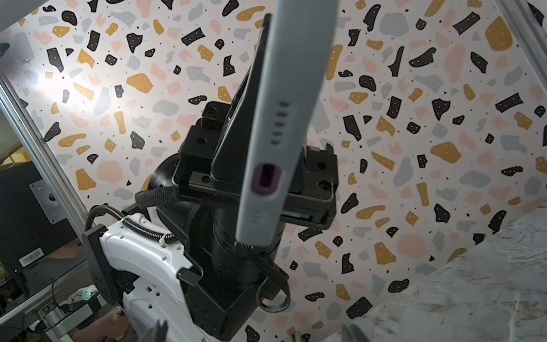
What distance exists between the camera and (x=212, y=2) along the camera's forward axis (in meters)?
0.725

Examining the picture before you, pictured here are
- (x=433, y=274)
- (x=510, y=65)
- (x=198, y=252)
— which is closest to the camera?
(x=198, y=252)

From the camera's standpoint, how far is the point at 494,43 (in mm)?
714

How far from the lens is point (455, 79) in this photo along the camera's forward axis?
723 millimetres

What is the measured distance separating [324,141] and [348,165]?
7.5 centimetres

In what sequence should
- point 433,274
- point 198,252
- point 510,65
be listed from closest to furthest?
point 198,252 < point 433,274 < point 510,65

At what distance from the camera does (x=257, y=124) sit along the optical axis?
6.2 cm

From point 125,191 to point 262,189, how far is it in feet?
2.448

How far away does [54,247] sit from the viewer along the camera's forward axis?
2.594 ft

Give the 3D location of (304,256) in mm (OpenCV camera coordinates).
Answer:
(67, 181, 750)

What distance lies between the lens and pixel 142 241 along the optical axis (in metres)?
0.380

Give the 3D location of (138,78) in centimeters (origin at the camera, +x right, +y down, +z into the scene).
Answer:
(-32.0, -20.5, 72.8)

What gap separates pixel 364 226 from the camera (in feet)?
2.445

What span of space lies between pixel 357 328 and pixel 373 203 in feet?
2.228

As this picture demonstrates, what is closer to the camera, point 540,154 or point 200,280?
point 200,280

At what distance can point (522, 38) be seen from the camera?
69.9 centimetres

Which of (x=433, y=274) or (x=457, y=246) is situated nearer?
(x=433, y=274)

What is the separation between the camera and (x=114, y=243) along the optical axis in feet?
1.328

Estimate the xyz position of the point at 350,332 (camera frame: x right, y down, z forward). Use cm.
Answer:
(2.1, 4.2, 9.2)

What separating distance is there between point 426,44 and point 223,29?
17.81 inches

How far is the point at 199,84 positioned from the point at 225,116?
1.836 ft

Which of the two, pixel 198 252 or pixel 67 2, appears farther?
pixel 67 2

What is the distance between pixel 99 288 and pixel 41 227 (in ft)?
1.580
